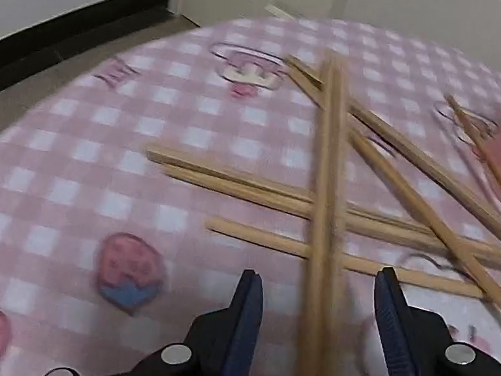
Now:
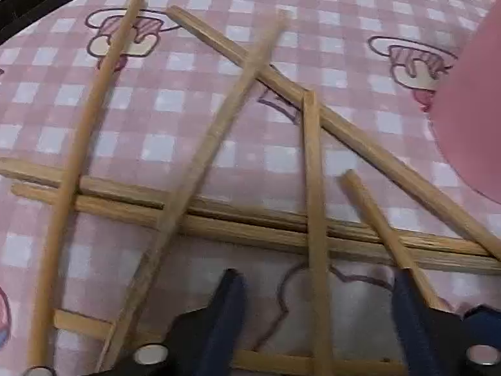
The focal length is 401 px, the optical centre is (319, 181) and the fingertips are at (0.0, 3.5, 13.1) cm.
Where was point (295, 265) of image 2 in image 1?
[407, 255]
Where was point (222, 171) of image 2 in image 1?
[346, 183]
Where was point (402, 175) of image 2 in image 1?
[475, 202]
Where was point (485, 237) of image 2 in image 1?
out of view
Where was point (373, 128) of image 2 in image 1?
[448, 167]
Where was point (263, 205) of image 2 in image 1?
[378, 210]
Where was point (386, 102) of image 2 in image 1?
[453, 151]
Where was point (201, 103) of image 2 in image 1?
[323, 132]
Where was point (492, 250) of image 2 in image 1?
out of view
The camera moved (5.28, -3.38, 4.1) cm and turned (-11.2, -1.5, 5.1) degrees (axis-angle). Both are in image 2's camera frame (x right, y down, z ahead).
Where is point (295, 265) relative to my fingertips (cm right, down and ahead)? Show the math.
In image 1: (407, 255)
Lens distortion: small
Without the rotation = (407, 255) rotated by (11.2, 1.5, -5.1) degrees = (419, 168)
Parallax in x = 419 - 295 = 124 px
Pixels from centre = 419 - 319 = 100 px
Depth = (focal length * move right - pixels from centre * move ahead) / parallax = (401 * 5.28 - 100 * 4.1) / 124 = (2117.28 - 410) / 124 = 1707.28 / 124 = 13.8 cm
Right of the camera = (x - centre x) * depth / focal length = (295 - 319) * 13.8 / 401 = -0.8 cm
Down from the camera = (y - centre y) * depth / focal length = (265 - 181) * 13.8 / 401 = 2.9 cm
From the fingertips = (right, down, depth) - fingertips = (-0.8, 2.9, 13.8) - (0.0, 3.5, 13.1) = (-0.8, -0.6, 0.7) cm
If I closed now, would that point be between the fingertips? maybe
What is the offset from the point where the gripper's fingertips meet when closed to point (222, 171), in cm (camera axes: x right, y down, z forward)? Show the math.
In image 1: (346, 183)
Lens distortion: small
Without the rotation = (346, 183) rotated by (11.2, 1.5, -5.1) degrees = (354, 101)
Parallax in x = 354 - 222 = 132 px
Pixels from centre = 354 - 319 = 35 px
Depth = (focal length * move right - pixels from centre * move ahead) / parallax = (401 * 5.28 - 35 * 4.1) / 132 = (2117.28 - 143.5) / 132 = 1973.78 / 132 = 15.0 cm
Right of the camera = (x - centre x) * depth / focal length = (222 - 319) * 15.0 / 401 = -3.6 cm
Down from the camera = (y - centre y) * depth / focal length = (171 - 181) * 15.0 / 401 = -0.4 cm
From the fingertips = (right, down, depth) - fingertips = (-3.6, -0.4, 15.0) - (0.0, 3.5, 13.1) = (-3.6, -3.9, 1.9) cm
If I closed now, would that point be between the fingertips? no
